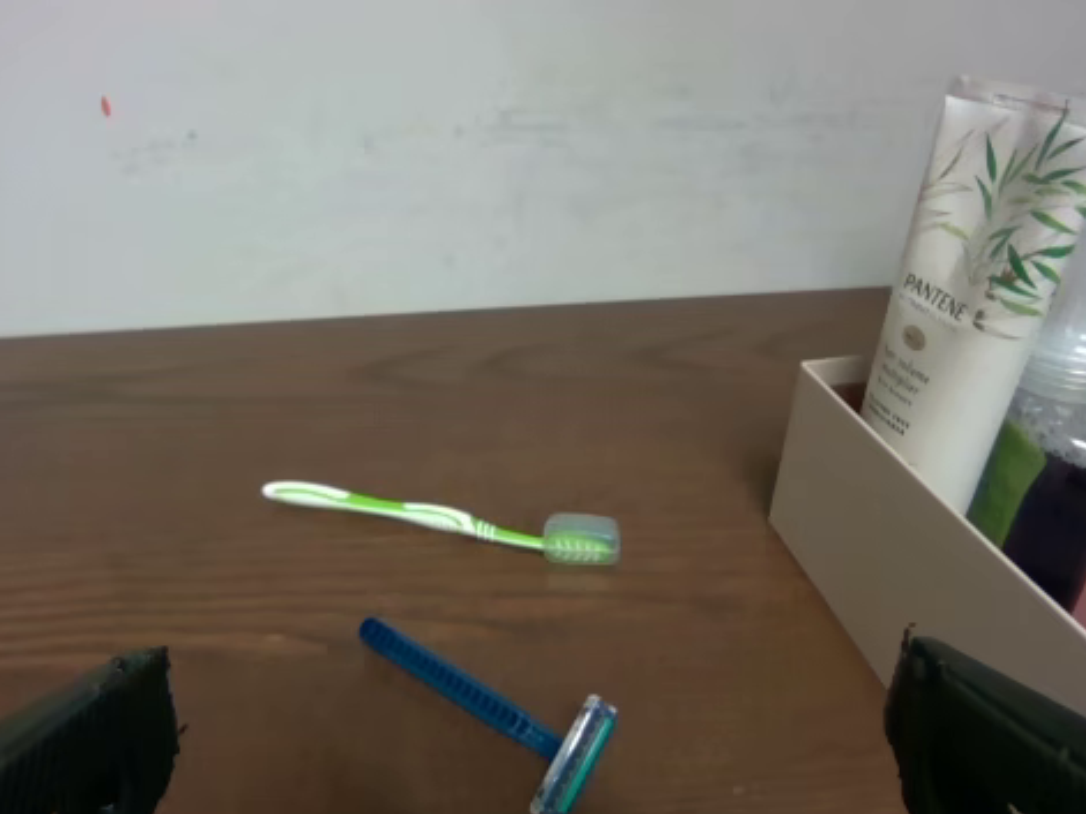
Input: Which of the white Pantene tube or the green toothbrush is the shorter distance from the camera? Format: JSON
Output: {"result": "white Pantene tube"}
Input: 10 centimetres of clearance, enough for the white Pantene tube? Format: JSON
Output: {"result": true}
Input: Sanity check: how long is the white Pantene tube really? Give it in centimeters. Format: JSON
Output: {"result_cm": 12.7}
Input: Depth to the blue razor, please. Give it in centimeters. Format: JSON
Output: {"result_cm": 25.9}
